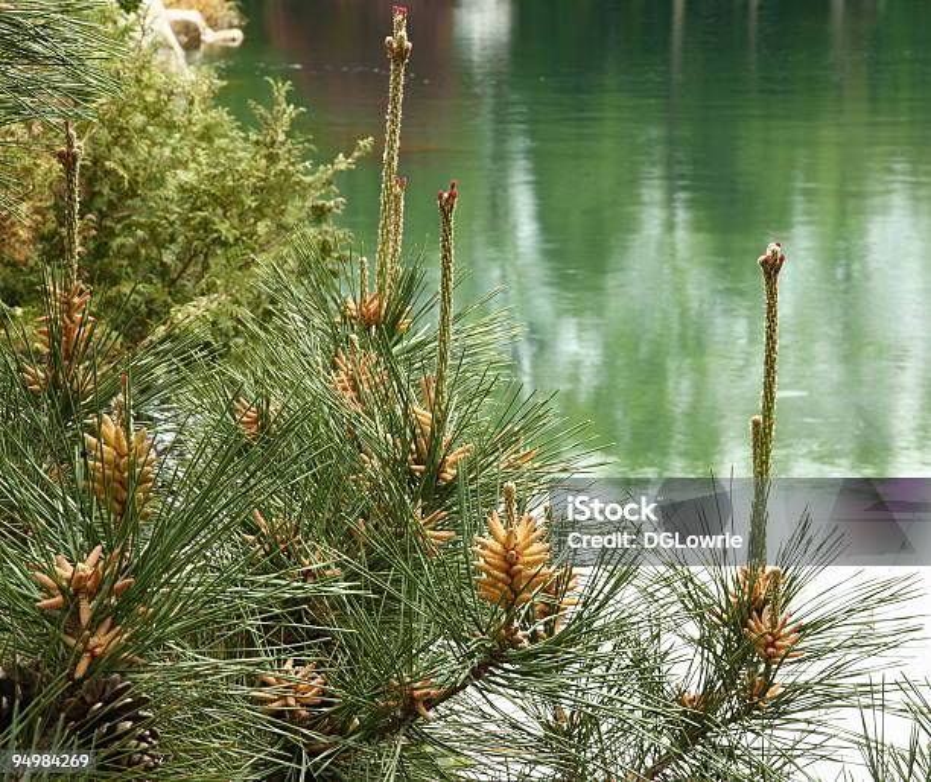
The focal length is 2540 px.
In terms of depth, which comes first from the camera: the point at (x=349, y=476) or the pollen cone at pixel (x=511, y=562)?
The pollen cone at pixel (x=511, y=562)
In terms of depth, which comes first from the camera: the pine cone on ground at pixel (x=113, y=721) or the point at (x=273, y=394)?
The pine cone on ground at pixel (x=113, y=721)
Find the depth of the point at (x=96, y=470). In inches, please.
Approximately 50.2 in
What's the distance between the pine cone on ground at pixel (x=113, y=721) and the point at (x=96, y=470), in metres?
Approximately 0.126 m
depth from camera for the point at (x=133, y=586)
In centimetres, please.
Approximately 123.0 cm
